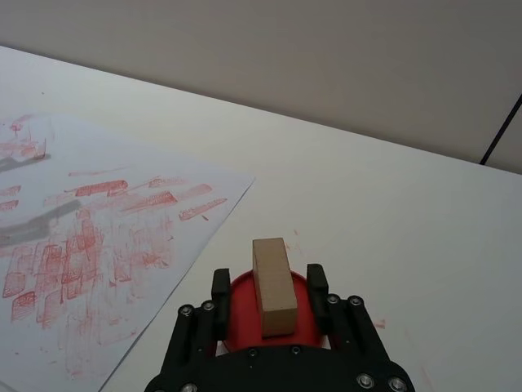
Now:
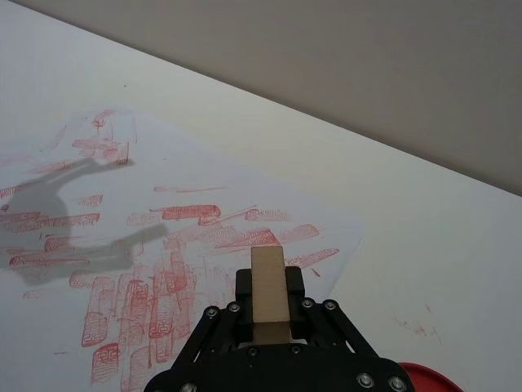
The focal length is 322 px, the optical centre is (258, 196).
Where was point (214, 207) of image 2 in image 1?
[122, 181]
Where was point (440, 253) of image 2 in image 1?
[314, 190]
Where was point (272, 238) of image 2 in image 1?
[171, 197]
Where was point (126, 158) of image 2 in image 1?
[43, 154]
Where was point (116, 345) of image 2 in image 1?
[32, 293]
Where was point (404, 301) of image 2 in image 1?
[280, 230]
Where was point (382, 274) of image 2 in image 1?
[263, 213]
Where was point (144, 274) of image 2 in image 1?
[58, 240]
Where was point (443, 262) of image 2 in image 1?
[315, 197]
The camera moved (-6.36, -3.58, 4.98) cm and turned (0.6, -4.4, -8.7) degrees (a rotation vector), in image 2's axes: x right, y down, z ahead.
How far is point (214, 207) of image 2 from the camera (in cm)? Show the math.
In image 1: (122, 181)
Lens distortion: small
Corrected for the turn = (122, 181) rotated by (-0.6, 4.4, 8.7) degrees = (154, 167)
Parallax in x = 154 − 214 = -60 px
Pixels from centre = 154 − 258 = -104 px
Depth = (focal length × move right − pixels from centre × move ahead) / parallax = (322 × (-6.36) − (-104) × 4.98) / (-60) = (-2047.92 − (-517.92)) / (-60) = -1530 / (-60) = 25.5 cm
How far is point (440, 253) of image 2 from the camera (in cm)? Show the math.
In image 1: (314, 190)
Lens distortion: small
Corrected for the turn = (314, 190) rotated by (-0.6, 4.4, 8.7) degrees = (340, 204)
Parallax in x = 340 − 440 = -100 px
Pixels from centre = 340 − 258 = 82 px
Depth = (focal length × move right − pixels from centre × move ahead) / parallax = (322 × (-6.36) − 82 × 4.98) / (-100) = (-2047.92 − 408.36) / (-100) = -2456.28 / (-100) = 24.6 cm
